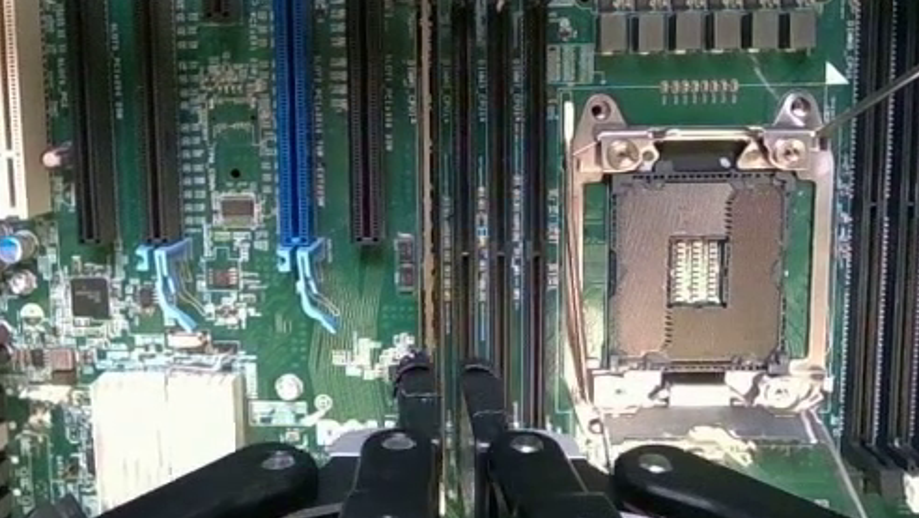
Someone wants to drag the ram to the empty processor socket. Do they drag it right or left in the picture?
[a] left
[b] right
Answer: b
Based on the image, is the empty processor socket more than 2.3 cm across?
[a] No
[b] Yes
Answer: b
